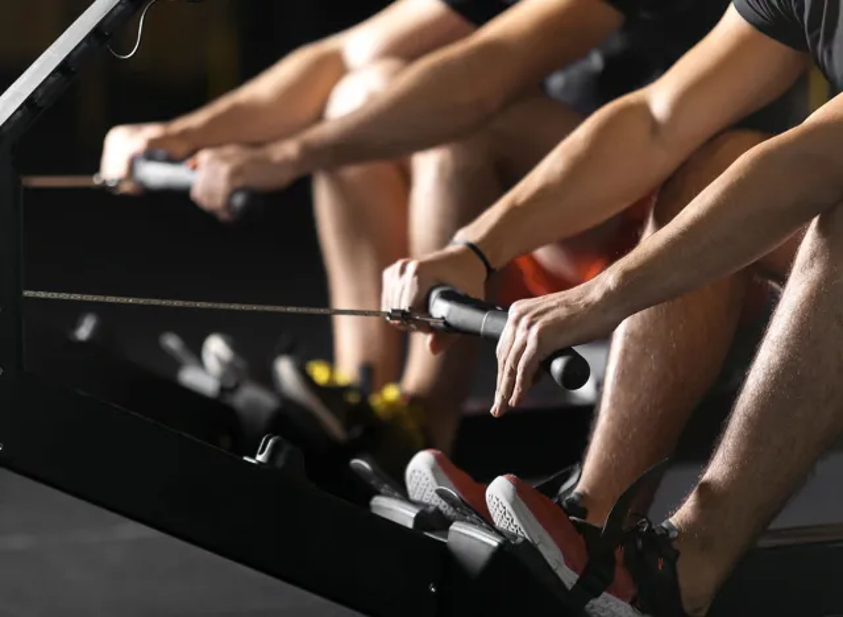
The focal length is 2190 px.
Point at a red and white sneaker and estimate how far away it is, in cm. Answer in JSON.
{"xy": [447, 477], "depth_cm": 289.6}
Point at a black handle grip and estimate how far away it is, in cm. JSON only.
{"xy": [493, 330], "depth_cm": 259.1}
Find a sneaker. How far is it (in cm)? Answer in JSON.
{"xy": [320, 396], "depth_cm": 364.2}
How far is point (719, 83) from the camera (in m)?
2.890
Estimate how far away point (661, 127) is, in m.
2.926
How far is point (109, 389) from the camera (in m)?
3.732
